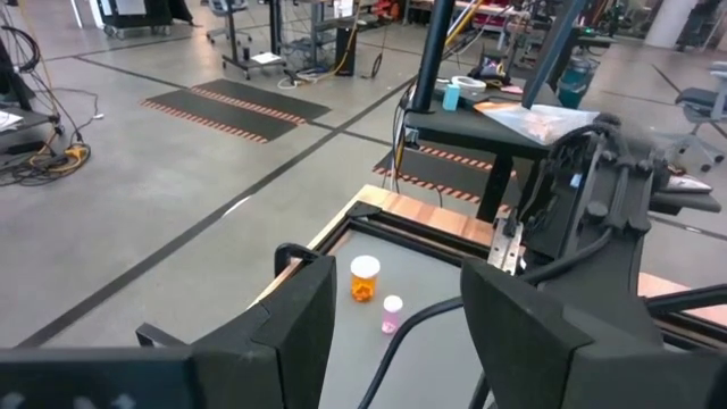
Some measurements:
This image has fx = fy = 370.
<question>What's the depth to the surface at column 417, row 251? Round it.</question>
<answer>0.7 meters</answer>
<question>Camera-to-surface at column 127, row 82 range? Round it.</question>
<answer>3.6 meters</answer>
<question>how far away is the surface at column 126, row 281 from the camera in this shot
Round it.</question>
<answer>1.7 meters</answer>
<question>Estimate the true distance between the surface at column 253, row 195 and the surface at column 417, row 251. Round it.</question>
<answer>1.8 meters</answer>
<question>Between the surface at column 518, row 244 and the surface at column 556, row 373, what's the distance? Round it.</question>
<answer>0.7 meters</answer>
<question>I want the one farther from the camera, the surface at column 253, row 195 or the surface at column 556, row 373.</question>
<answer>the surface at column 253, row 195</answer>
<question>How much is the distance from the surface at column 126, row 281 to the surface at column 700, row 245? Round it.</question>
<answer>3.2 meters</answer>
